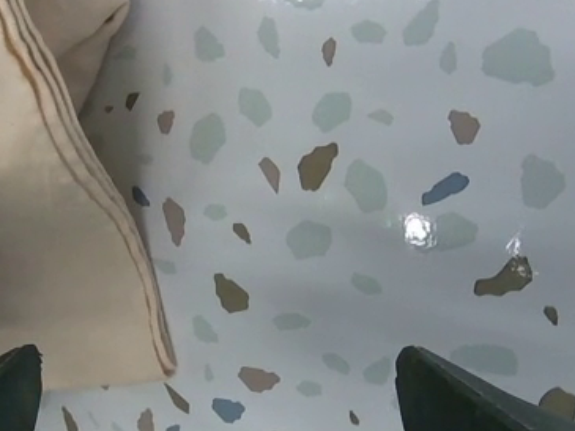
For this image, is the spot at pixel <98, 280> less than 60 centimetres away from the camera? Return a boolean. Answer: true
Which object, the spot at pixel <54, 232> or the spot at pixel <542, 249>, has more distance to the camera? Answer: the spot at pixel <54, 232>
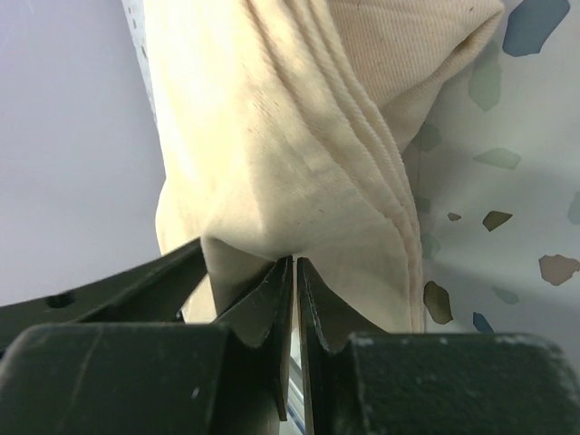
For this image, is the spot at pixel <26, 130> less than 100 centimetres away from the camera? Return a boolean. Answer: true
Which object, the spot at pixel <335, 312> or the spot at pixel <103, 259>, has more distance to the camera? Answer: the spot at pixel <103, 259>
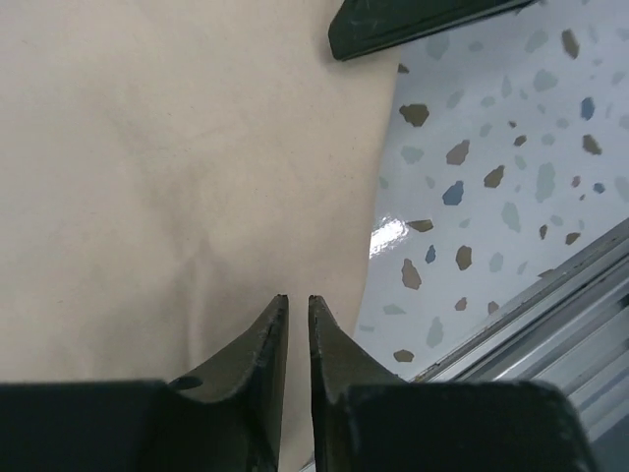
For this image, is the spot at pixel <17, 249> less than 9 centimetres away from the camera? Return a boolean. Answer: false
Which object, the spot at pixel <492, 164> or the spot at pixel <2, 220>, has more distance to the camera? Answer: the spot at pixel <492, 164>
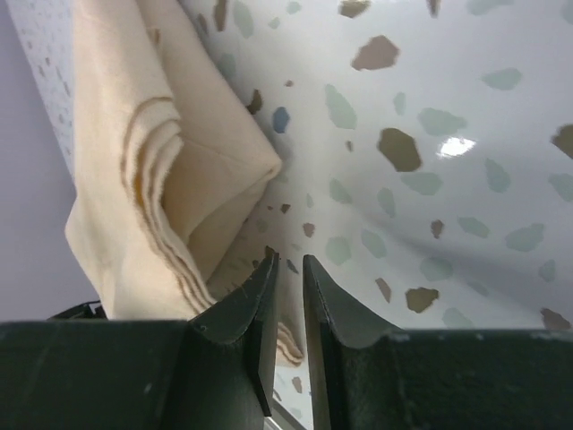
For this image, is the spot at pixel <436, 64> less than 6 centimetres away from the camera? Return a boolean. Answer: false
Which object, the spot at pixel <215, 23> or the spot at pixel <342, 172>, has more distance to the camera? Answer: the spot at pixel <215, 23>
